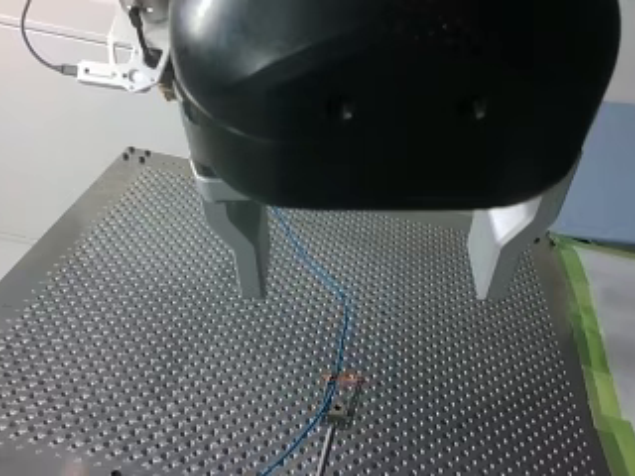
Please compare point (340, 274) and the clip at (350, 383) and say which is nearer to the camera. the clip at (350, 383)
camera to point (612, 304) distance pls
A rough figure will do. 97cm
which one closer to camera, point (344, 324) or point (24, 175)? point (344, 324)
